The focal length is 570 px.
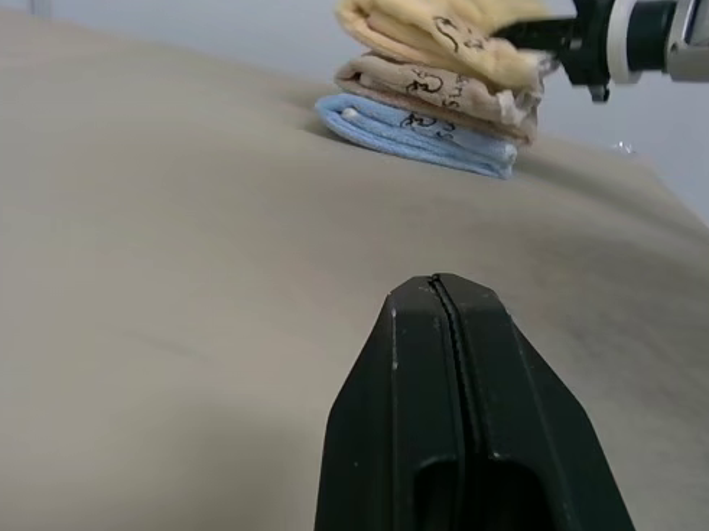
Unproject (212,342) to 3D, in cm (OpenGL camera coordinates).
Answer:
(-4.5, -2.5, -18.6)

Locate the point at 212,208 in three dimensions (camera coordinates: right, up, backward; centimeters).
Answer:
(-6.8, 2.8, -27.6)

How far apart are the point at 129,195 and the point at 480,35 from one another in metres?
0.279

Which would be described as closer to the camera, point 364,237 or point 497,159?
point 364,237

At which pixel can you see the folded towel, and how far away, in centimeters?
(436,20), 39.1 centimeters

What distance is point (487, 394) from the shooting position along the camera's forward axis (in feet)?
0.208

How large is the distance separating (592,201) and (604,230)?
0.059 meters

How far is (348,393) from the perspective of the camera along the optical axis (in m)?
0.069

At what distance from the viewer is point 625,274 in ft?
1.011

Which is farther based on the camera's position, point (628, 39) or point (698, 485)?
point (628, 39)

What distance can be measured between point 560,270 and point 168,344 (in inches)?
8.03

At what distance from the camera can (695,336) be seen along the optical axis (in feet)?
0.844

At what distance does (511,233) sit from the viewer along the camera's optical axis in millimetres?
331

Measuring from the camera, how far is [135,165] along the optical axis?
0.304 meters

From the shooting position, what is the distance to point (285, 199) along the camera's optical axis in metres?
0.304

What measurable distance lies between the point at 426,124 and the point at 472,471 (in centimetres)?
38.3

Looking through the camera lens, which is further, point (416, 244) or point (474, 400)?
point (416, 244)

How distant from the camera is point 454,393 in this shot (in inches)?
2.53
